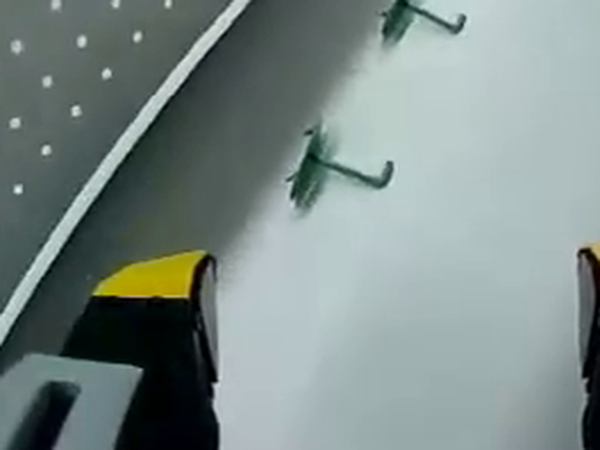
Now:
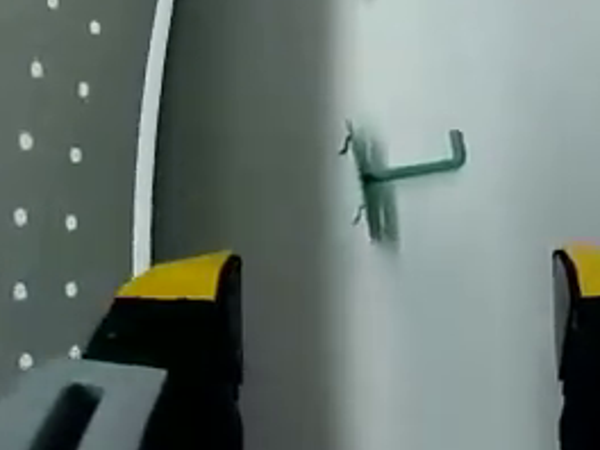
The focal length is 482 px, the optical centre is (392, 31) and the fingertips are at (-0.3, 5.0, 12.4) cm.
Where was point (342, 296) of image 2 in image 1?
[247, 231]
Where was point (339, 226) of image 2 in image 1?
[275, 177]
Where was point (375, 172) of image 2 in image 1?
[321, 157]
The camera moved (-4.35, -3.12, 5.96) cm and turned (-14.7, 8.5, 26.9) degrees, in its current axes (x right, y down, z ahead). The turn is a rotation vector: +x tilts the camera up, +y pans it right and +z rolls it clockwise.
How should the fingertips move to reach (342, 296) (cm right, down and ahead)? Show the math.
Match in image 1: (247, 231)
Lens distortion: noticeable, but triangulation still works here
Without the rotation = (247, 231) rotated by (14.7, -8.5, -26.9) degrees = (260, 163)
Parallax in y = 163 - 296 = -133 px
Pixels from centre = 163 - 31 = 132 px
Depth = (focal length · move down - pixels from centre · move ahead) / parallax = (482 · (-3.12) - 132 · 5.96) / (-133) = (-1503.84 - 786.72) / (-133) = -2290.56 / (-133) = 17.2 cm
Right of the camera ≈ -2.0 cm
Down from the camera ≈ 10.6 cm
From the fingertips = (right, down, depth) - fingertips = (-2.0, 10.6, 17.2) - (-0.3, 5.0, 12.4) = (-1.7, 5.6, 4.8) cm
Is that point where the fingertips would close? no
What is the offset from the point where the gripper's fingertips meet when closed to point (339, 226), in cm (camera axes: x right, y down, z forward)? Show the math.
Match in image 1: (275, 177)
Lens distortion: noticeable, but triangulation still works here
Without the rotation = (275, 177) rotated by (14.7, -8.5, -26.9) degrees = (258, 108)
Parallax in y = 108 - 226 = -118 px
Pixels from centre = 108 - 31 = 77 px
Depth = (focal length · move down - pixels from centre · move ahead) / parallax = (482 · (-3.12) - 77 · 5.96) / (-118) = (-1503.84 - 458.92) / (-118) = -1962.76 / (-118) = 16.6 cm
Right of the camera ≈ -1.9 cm
Down from the camera ≈ 7.1 cm
From the fingertips = (right, down, depth) - fingertips = (-1.9, 7.1, 16.6) - (-0.3, 5.0, 12.4) = (-1.6, 2.1, 4.2) cm
Is that point where the fingertips would close? no
